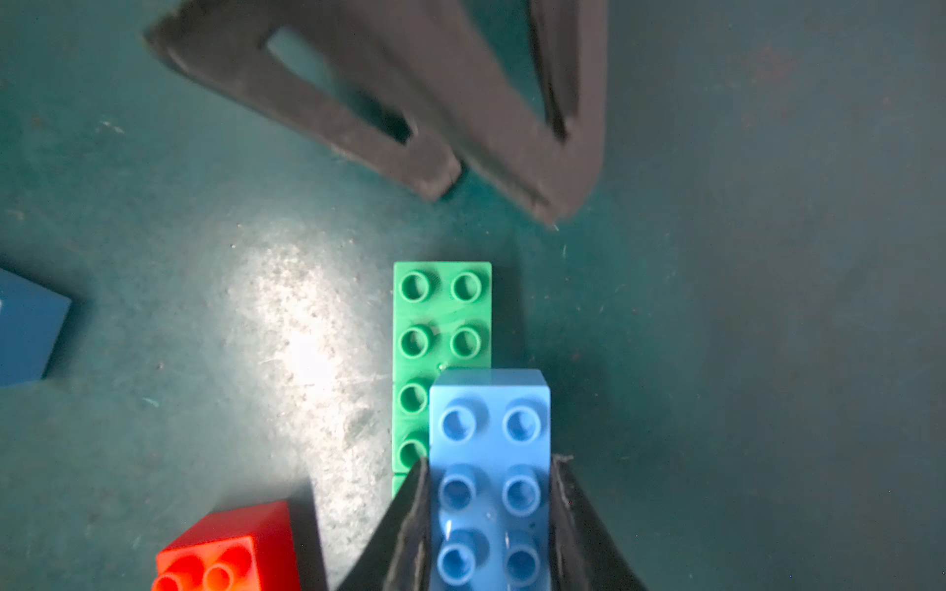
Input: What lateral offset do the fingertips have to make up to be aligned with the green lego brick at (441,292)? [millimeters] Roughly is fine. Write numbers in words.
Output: sixteen millimetres to the left
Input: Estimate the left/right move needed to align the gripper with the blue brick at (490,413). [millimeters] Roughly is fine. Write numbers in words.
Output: one millimetre to the left
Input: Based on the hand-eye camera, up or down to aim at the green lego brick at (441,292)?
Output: up
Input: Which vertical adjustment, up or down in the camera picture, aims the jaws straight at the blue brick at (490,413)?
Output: up
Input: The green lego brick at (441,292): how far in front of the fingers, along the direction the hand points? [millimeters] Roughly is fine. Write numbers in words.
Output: thirty-six millimetres
